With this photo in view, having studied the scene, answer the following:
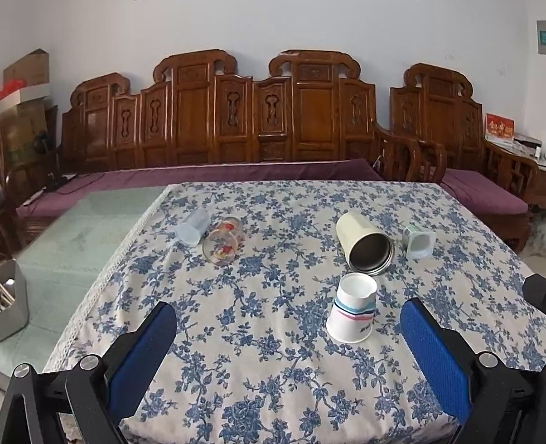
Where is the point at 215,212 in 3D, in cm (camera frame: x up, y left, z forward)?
(2.6, 15.6, 74.3)

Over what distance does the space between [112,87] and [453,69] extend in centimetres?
224.4

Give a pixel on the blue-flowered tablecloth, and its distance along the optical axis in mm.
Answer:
(290, 369), 333 mm

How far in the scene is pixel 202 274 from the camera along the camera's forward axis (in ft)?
1.697

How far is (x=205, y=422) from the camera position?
10.33 inches

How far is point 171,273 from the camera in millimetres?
518

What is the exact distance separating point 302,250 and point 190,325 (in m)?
0.282

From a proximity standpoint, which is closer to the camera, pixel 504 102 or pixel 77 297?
pixel 77 297

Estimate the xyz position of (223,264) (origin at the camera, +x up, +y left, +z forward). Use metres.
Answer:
(-0.084, 0.100, 0.545)

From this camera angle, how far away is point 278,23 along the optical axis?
1323mm

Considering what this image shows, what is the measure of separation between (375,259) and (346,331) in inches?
7.87

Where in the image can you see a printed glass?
(223,241)

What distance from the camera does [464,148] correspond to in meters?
1.441

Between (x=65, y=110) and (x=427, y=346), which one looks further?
(x=65, y=110)

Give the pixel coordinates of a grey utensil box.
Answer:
[4,301]

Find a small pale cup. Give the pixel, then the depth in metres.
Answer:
(419, 241), 0.523 metres

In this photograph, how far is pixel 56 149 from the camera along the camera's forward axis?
1492 mm

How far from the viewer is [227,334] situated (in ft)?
1.281

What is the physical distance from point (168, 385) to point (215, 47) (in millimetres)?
1670

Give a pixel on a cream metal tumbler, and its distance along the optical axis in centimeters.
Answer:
(364,243), 50.8 centimeters

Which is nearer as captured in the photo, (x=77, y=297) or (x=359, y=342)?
(x=359, y=342)

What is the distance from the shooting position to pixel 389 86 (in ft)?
4.740

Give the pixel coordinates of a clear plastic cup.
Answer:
[195, 226]
